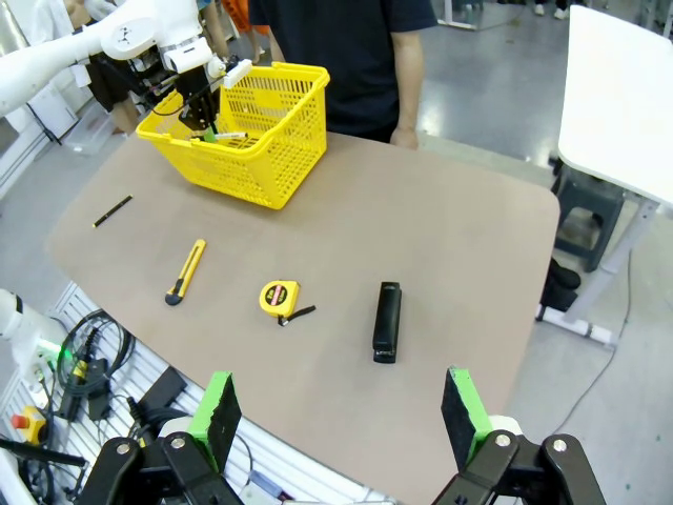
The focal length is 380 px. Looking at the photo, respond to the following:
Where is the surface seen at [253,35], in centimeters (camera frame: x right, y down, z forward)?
(-70.0, -192.3, 278.0)

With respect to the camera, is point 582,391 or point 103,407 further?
point 582,391

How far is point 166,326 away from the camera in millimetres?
647

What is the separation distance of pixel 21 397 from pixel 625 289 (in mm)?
2316

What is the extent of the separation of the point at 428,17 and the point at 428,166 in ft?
1.159

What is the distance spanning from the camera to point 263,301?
613mm

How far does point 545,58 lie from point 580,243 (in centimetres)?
183.9

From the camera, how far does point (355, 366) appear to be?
21.60 inches

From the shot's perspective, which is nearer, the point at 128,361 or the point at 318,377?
the point at 318,377

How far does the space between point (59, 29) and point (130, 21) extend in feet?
5.814

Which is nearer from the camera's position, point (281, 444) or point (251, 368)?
point (251, 368)

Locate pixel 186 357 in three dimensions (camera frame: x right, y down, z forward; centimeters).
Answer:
(-25.6, 16.0, 60.7)

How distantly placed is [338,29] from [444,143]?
1.442 meters

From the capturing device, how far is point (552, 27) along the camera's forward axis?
269.5 centimetres

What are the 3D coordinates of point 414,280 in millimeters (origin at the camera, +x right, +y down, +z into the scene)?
(125, 27, 604)

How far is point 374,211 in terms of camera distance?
691mm

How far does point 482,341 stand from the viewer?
1.741 ft

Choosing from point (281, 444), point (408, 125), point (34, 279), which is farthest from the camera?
point (34, 279)

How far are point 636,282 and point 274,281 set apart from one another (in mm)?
1685

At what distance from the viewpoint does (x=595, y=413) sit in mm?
1171

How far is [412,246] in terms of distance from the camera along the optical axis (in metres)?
0.638

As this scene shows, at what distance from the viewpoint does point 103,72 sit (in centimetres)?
176.0

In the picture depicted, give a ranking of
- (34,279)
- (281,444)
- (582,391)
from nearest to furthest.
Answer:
1. (281,444)
2. (582,391)
3. (34,279)
